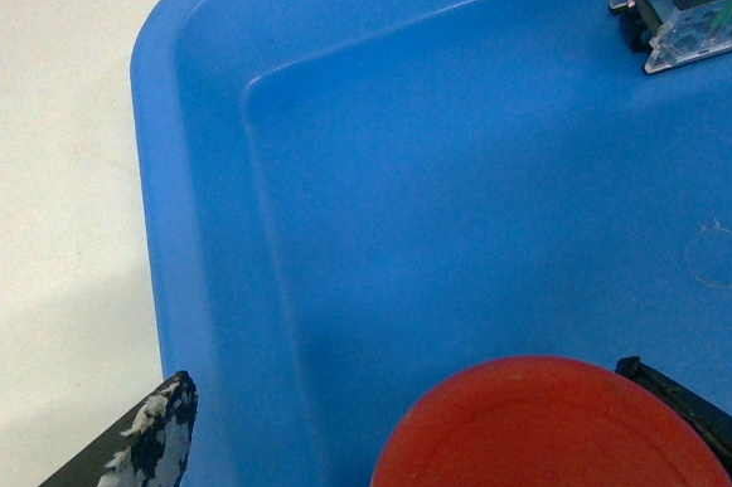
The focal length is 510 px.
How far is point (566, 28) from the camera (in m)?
0.15
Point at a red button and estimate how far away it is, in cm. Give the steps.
Pixel: (533, 458)
Opposite edges: (381, 459), (716, 459)
Size in pixels = 716 - 381 = 335 px
Actual size ≈ 4.0 cm
Depth = focal length · actual size / size in pixels = 510 · 4.0 / 335 = 6.1 cm
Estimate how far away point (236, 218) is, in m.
0.14
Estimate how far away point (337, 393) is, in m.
0.12
